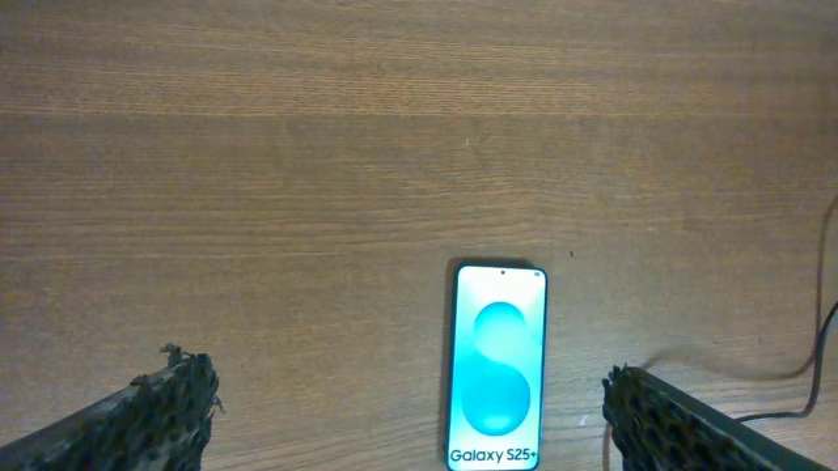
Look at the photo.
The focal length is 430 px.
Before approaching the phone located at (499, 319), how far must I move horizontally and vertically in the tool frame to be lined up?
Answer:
62 mm to the right; 132 mm down.
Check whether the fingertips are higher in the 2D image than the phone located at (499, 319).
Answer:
No.
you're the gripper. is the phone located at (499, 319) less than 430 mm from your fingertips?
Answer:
Yes.
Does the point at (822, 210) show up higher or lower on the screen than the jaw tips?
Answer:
Higher.
